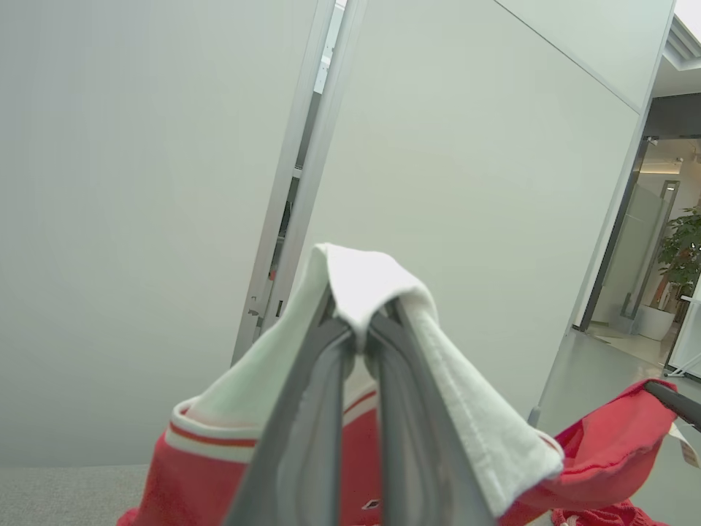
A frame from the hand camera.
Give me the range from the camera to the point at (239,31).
~21.7in.
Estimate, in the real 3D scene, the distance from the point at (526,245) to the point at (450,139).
~15.6in.
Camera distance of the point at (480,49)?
~29.6in.
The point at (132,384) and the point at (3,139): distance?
~16.9in.
